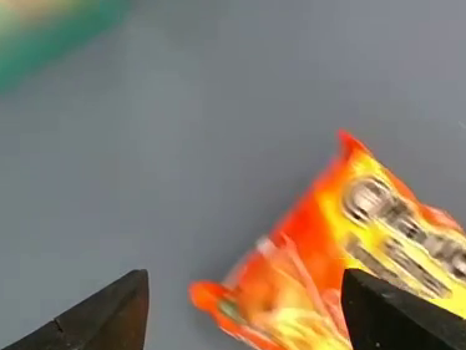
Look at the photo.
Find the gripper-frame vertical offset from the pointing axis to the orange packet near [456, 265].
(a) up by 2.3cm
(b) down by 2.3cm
(b) down by 2.3cm
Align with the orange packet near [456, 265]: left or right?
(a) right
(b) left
(a) right
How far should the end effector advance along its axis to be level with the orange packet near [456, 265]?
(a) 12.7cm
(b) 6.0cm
(b) 6.0cm
